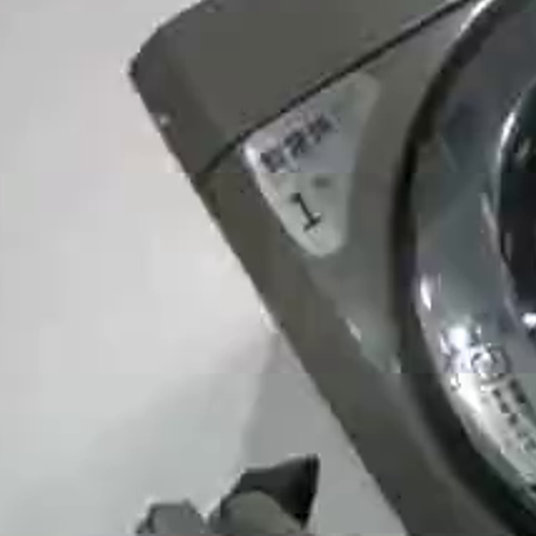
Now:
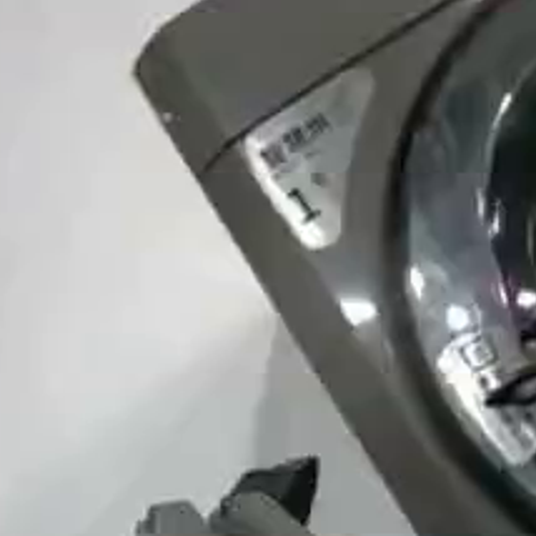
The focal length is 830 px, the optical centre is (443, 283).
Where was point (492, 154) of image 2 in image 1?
[500, 162]
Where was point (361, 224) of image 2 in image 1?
[367, 232]
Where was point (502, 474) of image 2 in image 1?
[516, 494]
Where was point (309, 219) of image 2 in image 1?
[311, 226]
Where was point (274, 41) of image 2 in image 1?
[276, 45]
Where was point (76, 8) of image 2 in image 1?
[68, 20]
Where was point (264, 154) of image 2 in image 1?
[265, 158]
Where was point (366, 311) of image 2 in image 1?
[372, 324]
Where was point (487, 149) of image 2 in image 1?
[495, 158]
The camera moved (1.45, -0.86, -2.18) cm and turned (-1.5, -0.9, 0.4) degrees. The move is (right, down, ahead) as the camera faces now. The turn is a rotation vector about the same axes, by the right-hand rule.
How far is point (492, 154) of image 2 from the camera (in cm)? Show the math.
In image 1: (500, 162)
Lens distortion: small
With the camera's turn undone = (500, 162) rotated by (1.5, 0.9, -0.4) degrees = (512, 139)
Parallax in x = 512 - 492 = 20 px
Pixels from centre = 512 - 443 = 69 px
Depth = (focal length * move right - pixels from centre * move ahead) / parallax = (830 * 1.45 - 69 * (-2.18)) / 20 = (1203.5 - (-150.42)) / 20 = 1353.92 / 20 = 67.7 cm
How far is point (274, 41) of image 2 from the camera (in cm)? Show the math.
In image 1: (276, 45)
Lens distortion: small
With the camera's turn undone = (276, 45) rotated by (1.5, 0.9, -0.4) degrees = (287, 23)
Parallax in y = 23 - 41 = -18 px
Pixels from centre = 23 - 283 = -260 px
Depth = (focal length * move down - pixels from centre * move ahead) / parallax = (830 * (-0.86) - (-260) * (-2.18)) / (-18) = (-713.8 - 566.8) / (-18) = -1280.6 / (-18) = 71.1 cm
